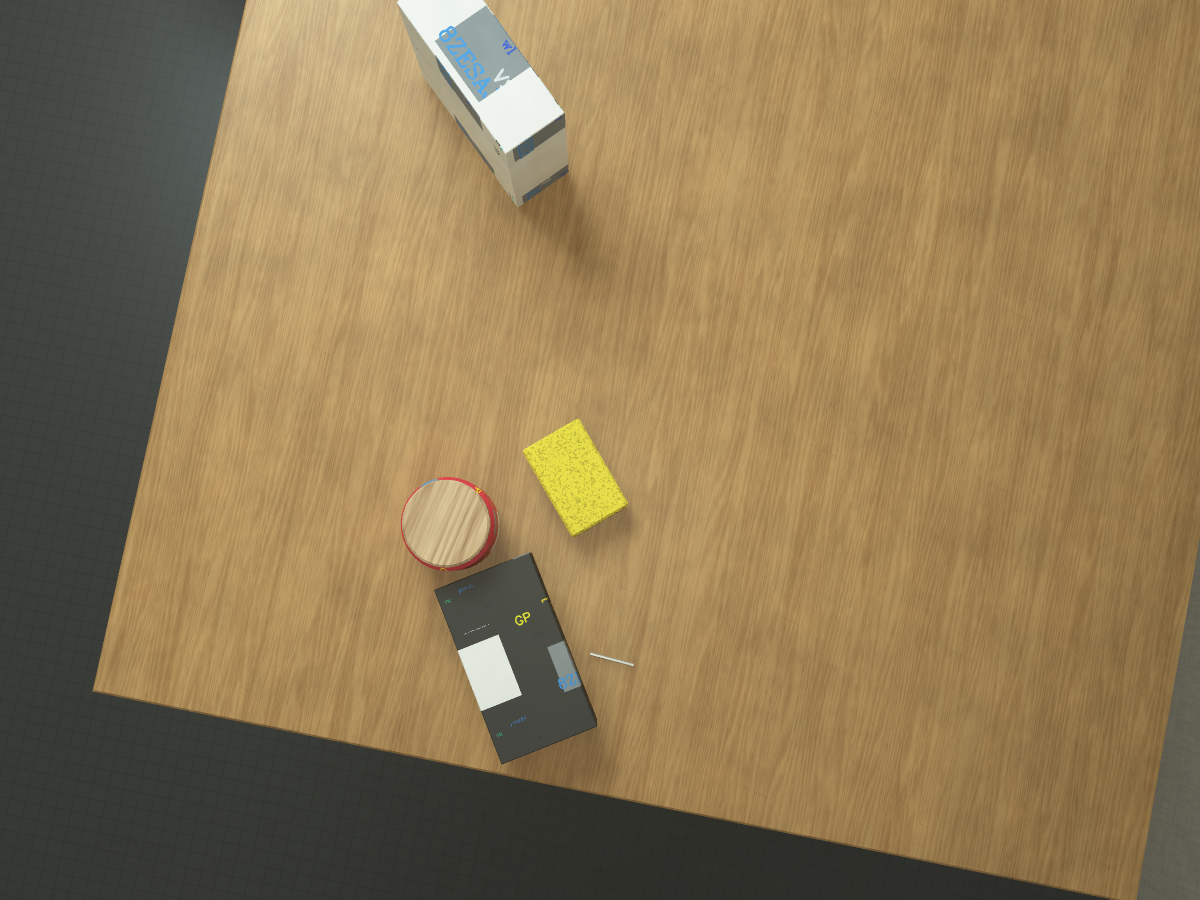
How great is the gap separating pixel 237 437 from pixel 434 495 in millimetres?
226

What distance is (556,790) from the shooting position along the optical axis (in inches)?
90.21

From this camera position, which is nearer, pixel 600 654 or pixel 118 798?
pixel 600 654

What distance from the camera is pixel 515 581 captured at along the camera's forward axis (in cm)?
139.1

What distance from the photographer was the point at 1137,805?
144.2 cm

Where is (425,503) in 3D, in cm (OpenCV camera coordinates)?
(-15.3, 4.7, 136.2)

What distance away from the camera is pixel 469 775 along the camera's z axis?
229.2 centimetres

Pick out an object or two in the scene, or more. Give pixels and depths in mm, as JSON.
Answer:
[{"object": "jar", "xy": [449, 524], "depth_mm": 1361}, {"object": "sponge", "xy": [575, 478], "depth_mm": 1429}]

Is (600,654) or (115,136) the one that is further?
(115,136)

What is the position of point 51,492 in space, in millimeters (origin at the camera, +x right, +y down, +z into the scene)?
(-818, 63, 2319)

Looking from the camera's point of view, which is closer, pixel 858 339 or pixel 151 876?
pixel 858 339

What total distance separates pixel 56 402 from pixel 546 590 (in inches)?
46.60

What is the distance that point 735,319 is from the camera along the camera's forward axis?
57.92 inches

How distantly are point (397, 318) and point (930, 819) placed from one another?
683mm

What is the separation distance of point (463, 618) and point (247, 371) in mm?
317

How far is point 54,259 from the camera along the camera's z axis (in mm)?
2342

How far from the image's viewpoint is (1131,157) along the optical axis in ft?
4.87

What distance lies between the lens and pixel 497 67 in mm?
1284
